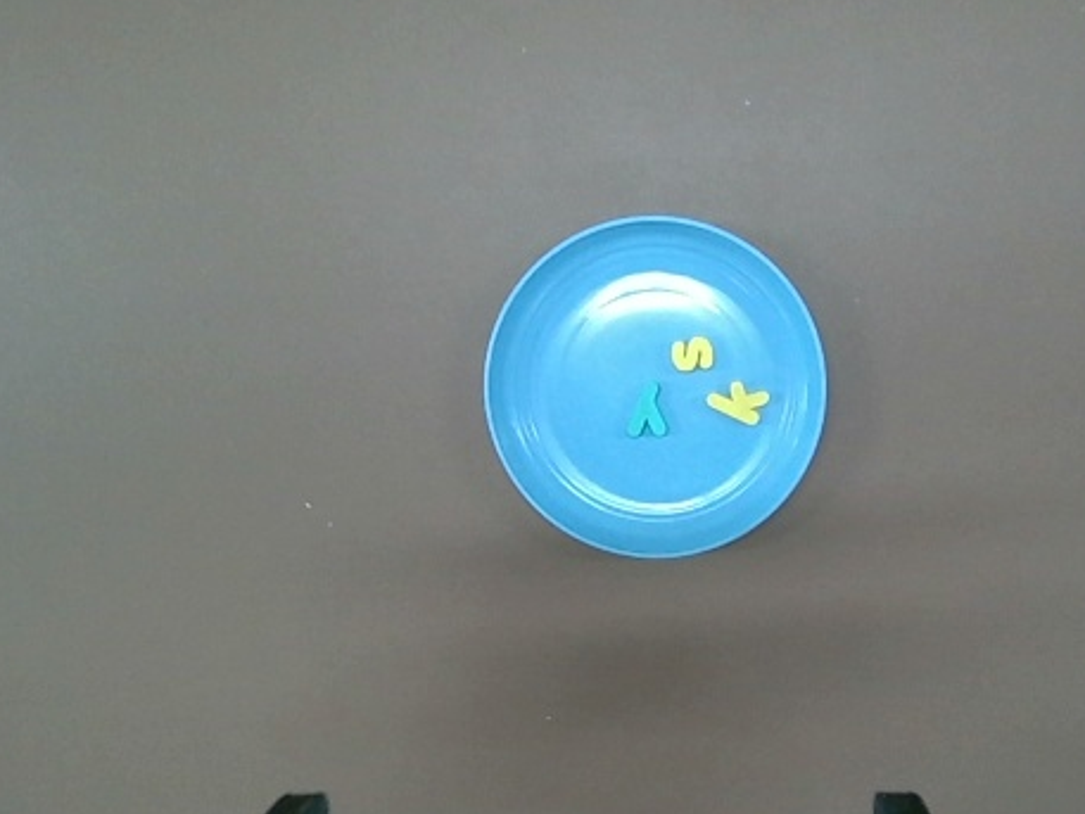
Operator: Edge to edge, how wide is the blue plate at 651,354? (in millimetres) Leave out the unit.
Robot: 196
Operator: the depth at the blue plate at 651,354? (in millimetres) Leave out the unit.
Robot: 544
